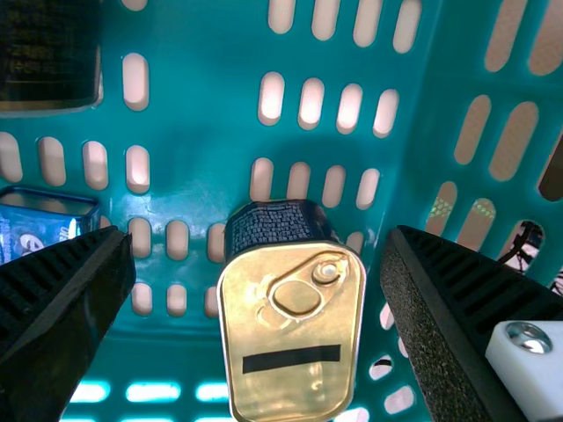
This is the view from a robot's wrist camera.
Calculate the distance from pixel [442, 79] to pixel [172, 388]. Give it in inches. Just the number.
7.6

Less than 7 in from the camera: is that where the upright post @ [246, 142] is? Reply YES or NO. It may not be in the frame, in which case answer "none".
none

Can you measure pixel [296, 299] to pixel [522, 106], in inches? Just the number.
4.0

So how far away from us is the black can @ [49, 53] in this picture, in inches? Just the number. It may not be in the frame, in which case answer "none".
3.5

